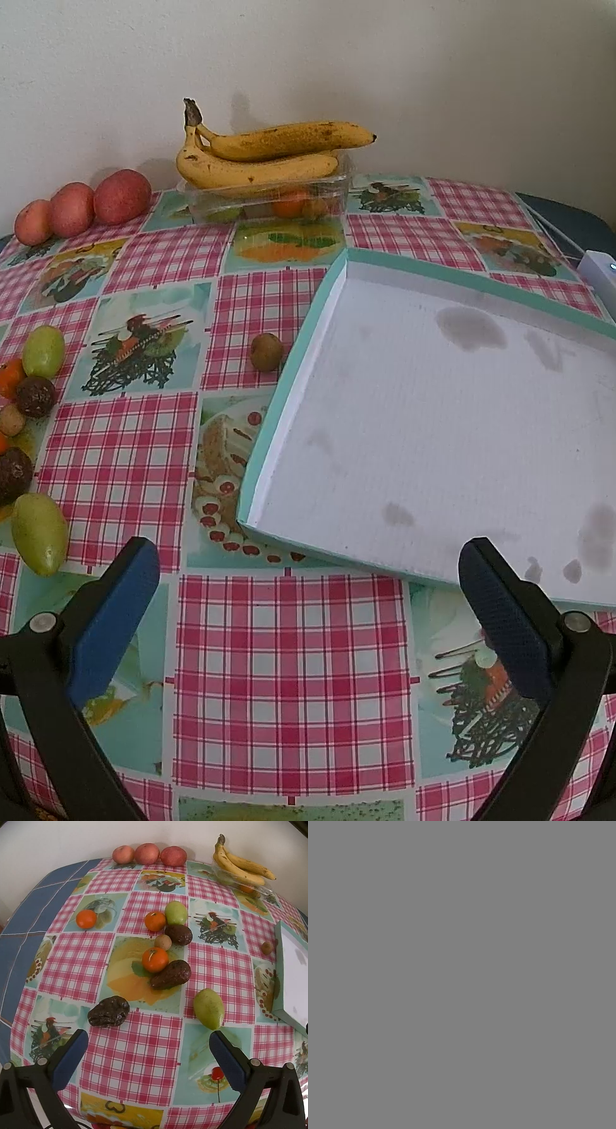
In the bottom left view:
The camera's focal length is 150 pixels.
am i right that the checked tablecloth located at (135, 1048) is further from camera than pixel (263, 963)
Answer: no
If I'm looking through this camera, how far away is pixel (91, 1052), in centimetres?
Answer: roughly 15.8 cm
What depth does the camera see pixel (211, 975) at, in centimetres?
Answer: roughly 20.8 cm
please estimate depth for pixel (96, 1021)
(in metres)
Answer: roughly 0.162 m
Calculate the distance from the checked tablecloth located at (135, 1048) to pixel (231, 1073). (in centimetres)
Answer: roughly 12.8 cm
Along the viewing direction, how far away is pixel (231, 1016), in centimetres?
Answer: roughly 18.5 cm
